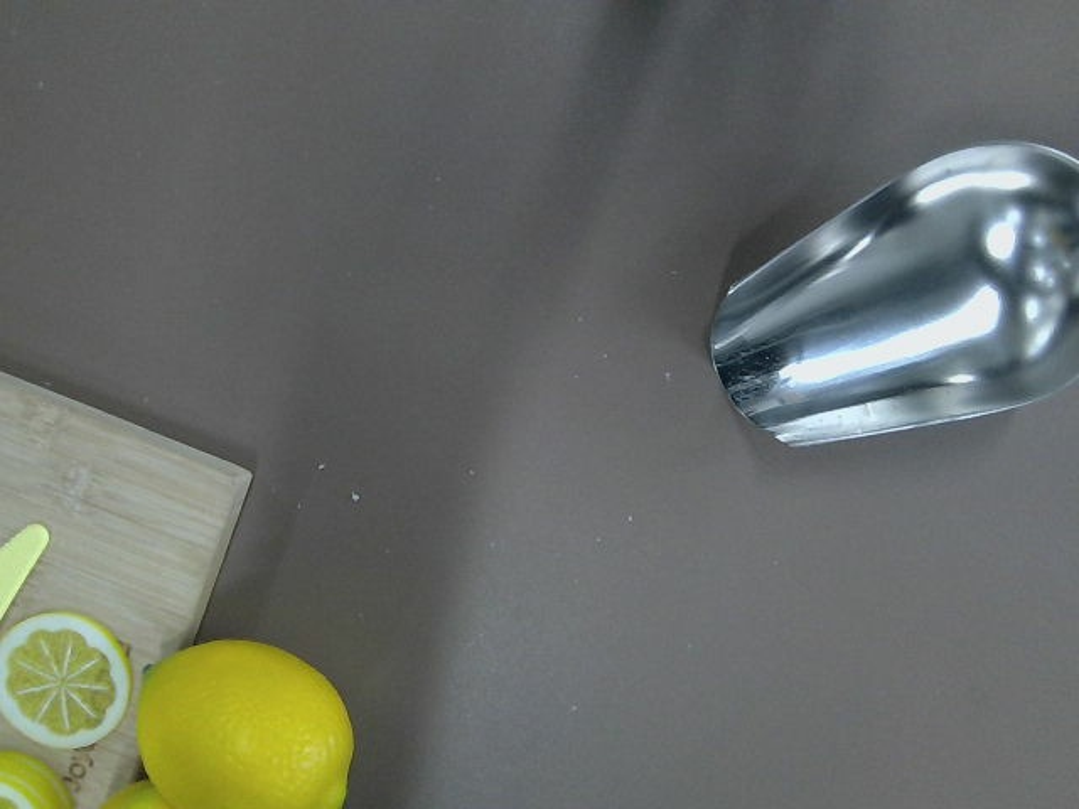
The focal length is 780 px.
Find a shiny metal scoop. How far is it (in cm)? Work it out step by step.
Pixel: (919, 310)
Edges: (882, 187), (924, 423)
Span in pixels = sqrt((924 - 882)^2 + (423 - 187)^2) = 240 px
Physical span ≈ 9.2 cm
Distance from the camera = focal length * physical span / span in pixels = 780 * 9.2 / 240 = 29.9 cm
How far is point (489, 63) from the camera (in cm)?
32.2
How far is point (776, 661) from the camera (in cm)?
33.6
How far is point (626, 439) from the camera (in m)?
0.33
